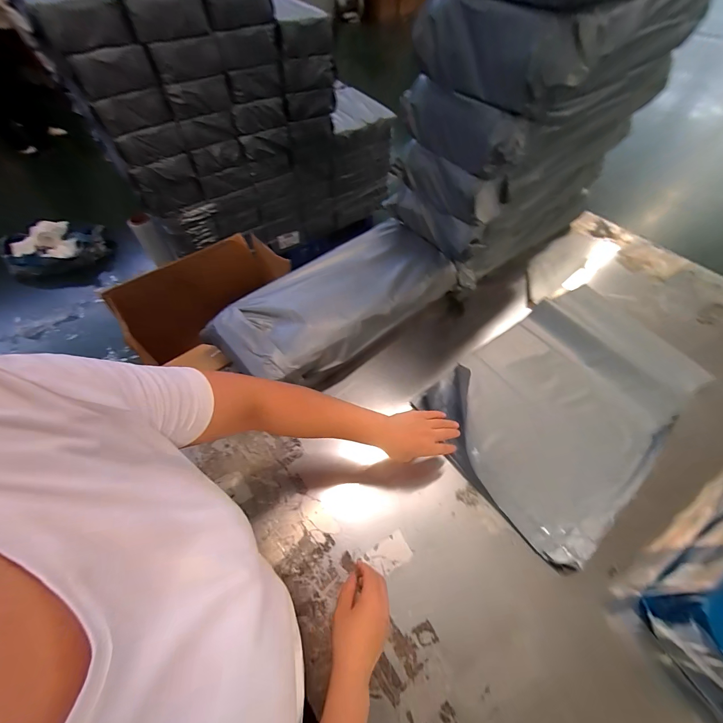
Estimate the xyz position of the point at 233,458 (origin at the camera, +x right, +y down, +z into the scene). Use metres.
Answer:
(-0.250, 0.190, 0.618)

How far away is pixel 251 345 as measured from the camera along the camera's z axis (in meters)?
0.62

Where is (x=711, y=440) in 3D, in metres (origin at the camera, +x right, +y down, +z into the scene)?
(0.785, 0.178, 0.711)

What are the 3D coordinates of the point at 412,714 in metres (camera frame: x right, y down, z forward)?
(0.070, 0.484, 0.435)

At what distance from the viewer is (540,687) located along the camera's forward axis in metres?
0.44

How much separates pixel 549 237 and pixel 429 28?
0.67 m

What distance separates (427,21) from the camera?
0.51 m

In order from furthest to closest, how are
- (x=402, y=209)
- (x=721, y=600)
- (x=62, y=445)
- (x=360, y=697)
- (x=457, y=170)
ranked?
1. (x=402, y=209)
2. (x=457, y=170)
3. (x=721, y=600)
4. (x=360, y=697)
5. (x=62, y=445)

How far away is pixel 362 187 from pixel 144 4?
3.721 ft

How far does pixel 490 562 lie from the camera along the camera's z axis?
527 millimetres

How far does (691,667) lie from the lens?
0.44 m

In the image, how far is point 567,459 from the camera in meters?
0.61

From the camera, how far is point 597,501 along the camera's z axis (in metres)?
0.57

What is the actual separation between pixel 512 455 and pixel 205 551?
0.55m

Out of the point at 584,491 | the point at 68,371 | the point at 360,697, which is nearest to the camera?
the point at 68,371

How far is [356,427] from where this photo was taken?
0.46 meters

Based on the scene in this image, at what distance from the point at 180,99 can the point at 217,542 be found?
1.35 meters

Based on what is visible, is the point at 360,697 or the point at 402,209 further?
the point at 402,209

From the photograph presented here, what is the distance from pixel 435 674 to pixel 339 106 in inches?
74.82

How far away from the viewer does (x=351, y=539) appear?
1.803ft

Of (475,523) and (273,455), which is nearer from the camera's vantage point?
(475,523)

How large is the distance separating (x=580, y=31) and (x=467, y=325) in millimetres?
637

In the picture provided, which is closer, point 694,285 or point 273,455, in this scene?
point 273,455
